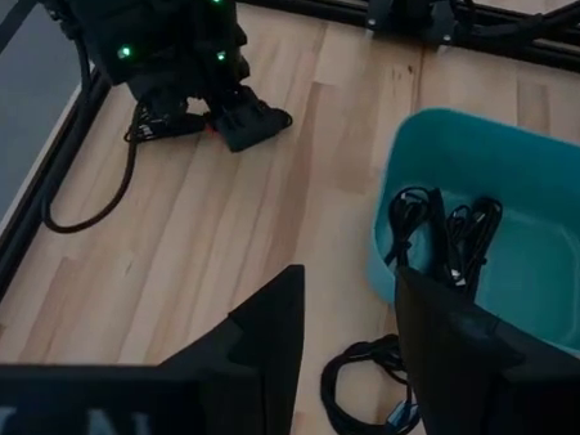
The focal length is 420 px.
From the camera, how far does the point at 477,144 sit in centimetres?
41.9

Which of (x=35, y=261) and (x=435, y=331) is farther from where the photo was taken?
(x=35, y=261)

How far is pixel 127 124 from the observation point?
525 mm

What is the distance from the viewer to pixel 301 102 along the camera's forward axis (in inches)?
21.47

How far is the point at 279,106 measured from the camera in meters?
0.54

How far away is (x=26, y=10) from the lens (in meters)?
1.78

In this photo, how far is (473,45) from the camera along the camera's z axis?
23.03 inches

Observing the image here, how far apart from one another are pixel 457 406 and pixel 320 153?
45.7 centimetres

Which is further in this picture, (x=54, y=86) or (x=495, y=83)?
(x=54, y=86)

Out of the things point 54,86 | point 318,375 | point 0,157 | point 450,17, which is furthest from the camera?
point 54,86

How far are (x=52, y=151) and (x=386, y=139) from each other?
1.295 ft

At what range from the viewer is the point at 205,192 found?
0.49 m

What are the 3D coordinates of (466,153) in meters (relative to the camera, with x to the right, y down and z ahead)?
(0.189, -0.068, 0.433)

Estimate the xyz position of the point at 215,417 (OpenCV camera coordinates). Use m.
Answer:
(-0.007, 0.018, 0.038)

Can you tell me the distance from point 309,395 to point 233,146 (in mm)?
265

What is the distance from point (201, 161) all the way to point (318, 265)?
0.19 metres

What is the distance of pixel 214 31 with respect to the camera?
368 mm
